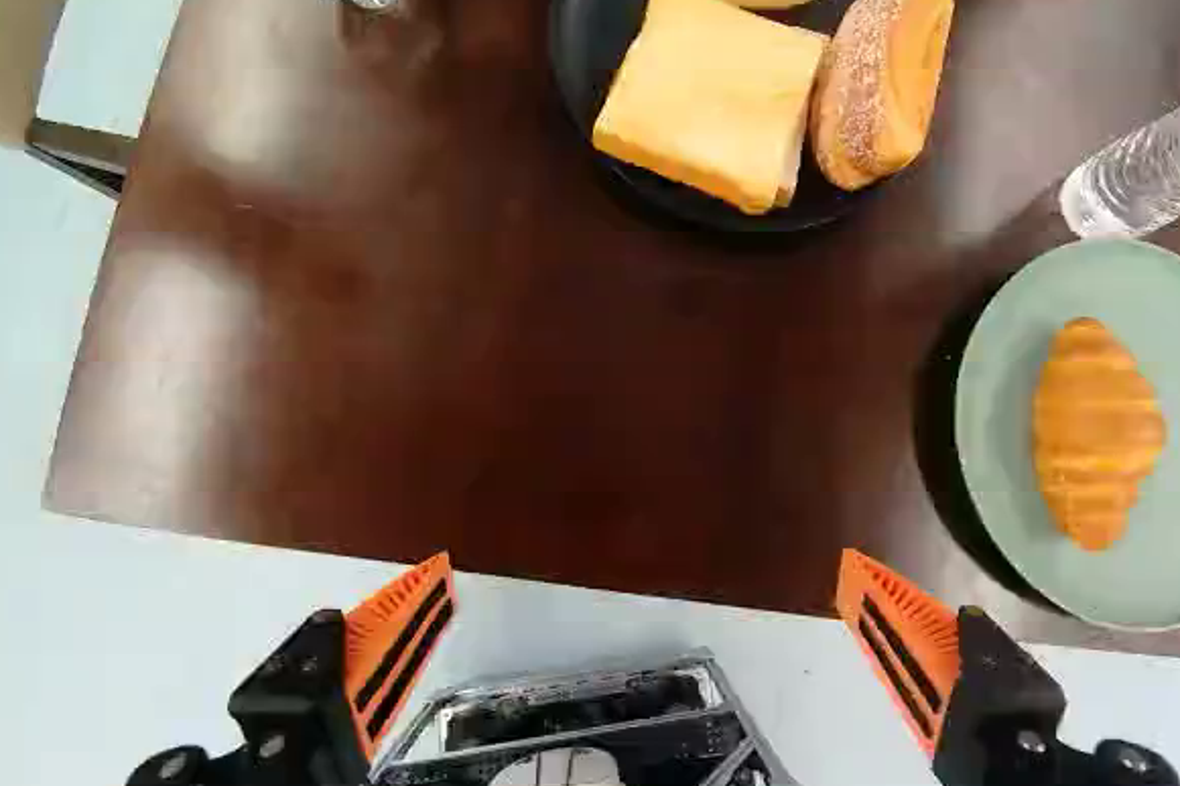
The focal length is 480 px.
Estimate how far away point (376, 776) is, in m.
0.654
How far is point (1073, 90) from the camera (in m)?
0.343
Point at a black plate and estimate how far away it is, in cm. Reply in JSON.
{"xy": [581, 35], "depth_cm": 30.6}
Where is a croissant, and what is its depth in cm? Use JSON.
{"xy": [1095, 435], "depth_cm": 28.2}
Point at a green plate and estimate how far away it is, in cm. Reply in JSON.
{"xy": [1002, 417], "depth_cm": 30.7}
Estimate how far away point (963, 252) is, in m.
0.325
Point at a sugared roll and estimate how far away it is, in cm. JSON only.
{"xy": [882, 72], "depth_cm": 26.5}
